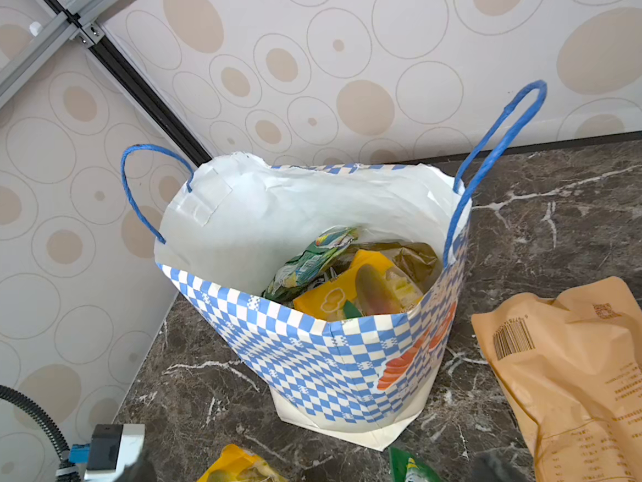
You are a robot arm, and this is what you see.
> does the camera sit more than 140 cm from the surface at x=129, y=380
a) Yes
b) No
b
